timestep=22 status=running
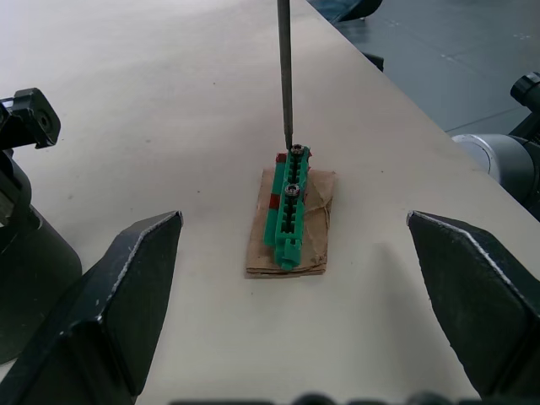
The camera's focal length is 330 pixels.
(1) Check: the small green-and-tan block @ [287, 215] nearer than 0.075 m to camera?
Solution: no
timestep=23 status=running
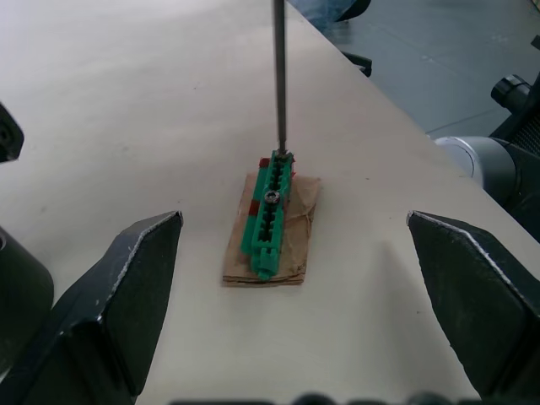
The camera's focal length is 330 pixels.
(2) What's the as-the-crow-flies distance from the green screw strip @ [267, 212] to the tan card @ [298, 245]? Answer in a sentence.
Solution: My estimate is 0.016 m.
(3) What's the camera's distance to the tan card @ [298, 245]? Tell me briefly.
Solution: Estimated at 0.115 m.
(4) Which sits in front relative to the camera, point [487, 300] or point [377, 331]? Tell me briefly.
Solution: Looks like point [487, 300].
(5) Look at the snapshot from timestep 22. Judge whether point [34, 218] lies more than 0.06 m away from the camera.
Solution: yes
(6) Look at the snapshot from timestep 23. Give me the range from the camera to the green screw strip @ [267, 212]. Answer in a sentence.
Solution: I'd estimate 0.114 m.
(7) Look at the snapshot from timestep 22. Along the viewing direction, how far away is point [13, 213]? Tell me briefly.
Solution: Close to 0.082 m.
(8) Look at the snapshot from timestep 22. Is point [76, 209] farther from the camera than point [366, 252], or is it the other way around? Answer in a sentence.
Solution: Point [76, 209], it's more distant.
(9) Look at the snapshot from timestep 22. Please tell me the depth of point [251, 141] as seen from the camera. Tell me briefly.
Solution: Looks like 0.158 m.
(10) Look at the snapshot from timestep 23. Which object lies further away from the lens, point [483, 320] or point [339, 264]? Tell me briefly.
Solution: Probably point [339, 264].
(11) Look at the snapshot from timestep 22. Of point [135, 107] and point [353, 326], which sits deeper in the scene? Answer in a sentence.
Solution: Point [135, 107], it's more distant.
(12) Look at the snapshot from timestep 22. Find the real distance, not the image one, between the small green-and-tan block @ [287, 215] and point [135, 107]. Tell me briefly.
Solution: Somewhere around 0.124 m.
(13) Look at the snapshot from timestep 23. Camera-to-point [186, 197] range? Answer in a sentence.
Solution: Its depth is about 0.134 m.
